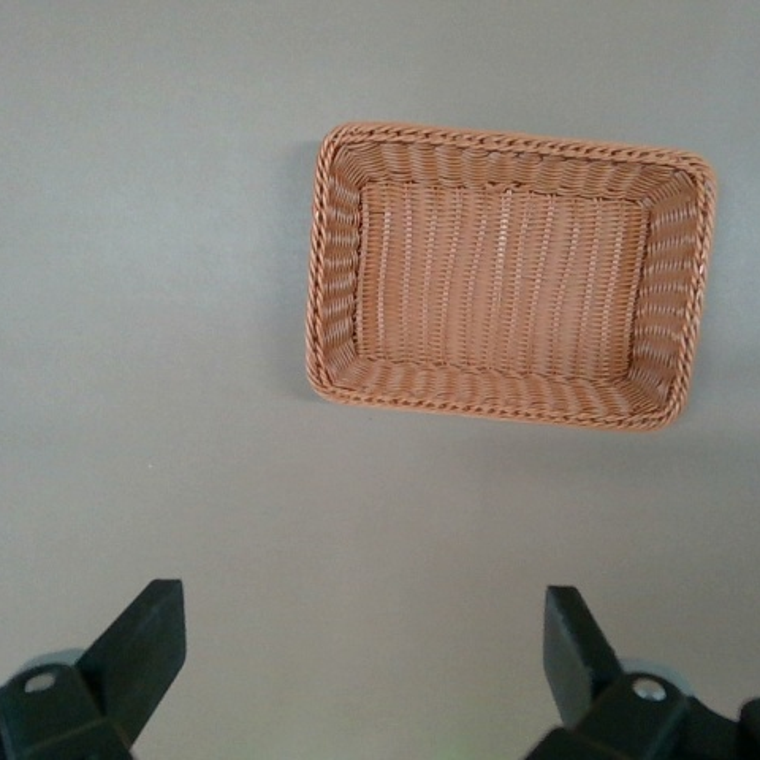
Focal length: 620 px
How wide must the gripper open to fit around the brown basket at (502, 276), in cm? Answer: 24.3 cm
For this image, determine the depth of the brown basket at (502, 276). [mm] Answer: 597 mm
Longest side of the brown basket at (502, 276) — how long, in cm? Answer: 34.4 cm
